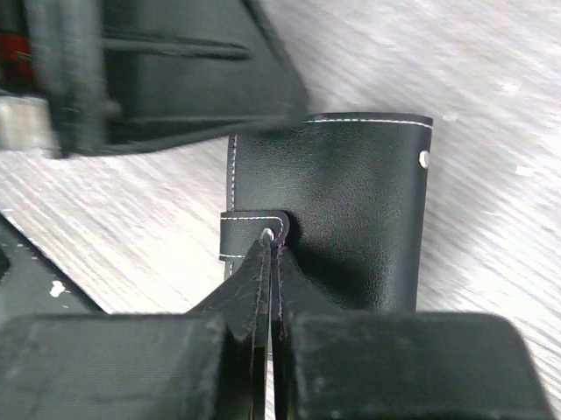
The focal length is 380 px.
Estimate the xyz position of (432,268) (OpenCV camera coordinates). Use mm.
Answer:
(63, 24, 156)

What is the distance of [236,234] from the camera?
6.47 inches

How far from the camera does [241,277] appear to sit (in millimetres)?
105

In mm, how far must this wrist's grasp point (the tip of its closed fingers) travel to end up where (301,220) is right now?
18

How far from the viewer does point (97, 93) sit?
0.077 meters

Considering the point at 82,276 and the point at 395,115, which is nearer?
the point at 395,115

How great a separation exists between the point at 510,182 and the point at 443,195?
0.99 inches

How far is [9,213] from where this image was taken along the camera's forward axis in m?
0.214

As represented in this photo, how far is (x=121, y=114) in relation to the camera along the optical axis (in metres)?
0.093

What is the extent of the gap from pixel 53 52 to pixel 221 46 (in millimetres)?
47

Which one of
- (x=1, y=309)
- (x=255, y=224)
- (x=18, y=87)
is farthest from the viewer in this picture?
(x=1, y=309)

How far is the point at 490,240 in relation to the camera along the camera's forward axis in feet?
0.492

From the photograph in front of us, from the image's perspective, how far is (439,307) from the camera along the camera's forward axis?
0.156 m

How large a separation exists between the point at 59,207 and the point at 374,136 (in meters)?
0.170

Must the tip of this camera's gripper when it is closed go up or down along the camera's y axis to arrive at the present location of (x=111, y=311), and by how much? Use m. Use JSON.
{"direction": "down", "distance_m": 0.037}

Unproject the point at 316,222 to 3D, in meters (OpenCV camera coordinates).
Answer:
(0.014, 0.005, 0.150)

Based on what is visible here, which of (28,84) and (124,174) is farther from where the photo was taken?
(124,174)

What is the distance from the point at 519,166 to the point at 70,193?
0.700 feet

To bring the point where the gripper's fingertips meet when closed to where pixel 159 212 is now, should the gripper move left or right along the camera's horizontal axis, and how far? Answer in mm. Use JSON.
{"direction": "left", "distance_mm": 57}

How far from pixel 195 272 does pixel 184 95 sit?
10.3 cm

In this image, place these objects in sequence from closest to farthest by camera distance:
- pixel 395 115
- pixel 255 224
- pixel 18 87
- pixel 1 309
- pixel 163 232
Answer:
pixel 18 87 → pixel 395 115 → pixel 255 224 → pixel 163 232 → pixel 1 309

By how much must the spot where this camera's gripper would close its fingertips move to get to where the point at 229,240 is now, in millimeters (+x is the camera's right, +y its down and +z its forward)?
(-19, -4, 17)

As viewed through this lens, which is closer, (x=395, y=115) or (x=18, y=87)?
(x=18, y=87)

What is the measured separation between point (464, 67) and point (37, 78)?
0.478ft

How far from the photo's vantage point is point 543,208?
14.5 cm

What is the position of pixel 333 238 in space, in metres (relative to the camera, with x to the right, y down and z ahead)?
(0.020, 0.011, 0.147)

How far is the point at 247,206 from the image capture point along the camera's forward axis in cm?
16.3
